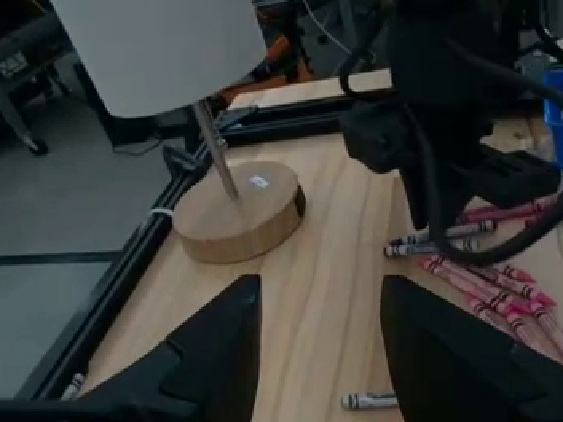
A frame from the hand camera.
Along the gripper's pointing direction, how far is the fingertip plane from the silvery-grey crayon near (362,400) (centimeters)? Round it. Looks like 18 cm.
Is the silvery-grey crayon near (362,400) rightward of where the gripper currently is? Yes
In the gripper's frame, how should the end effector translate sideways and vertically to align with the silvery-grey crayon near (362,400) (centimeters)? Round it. You'd move 4 cm right and 18 cm down.
